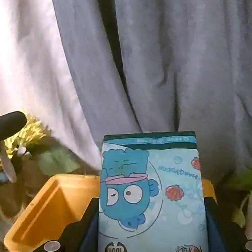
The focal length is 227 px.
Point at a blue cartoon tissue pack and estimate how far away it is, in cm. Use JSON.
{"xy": [151, 203], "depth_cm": 10.4}
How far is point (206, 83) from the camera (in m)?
0.34
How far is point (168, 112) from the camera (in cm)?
42.4
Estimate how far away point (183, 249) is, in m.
0.09
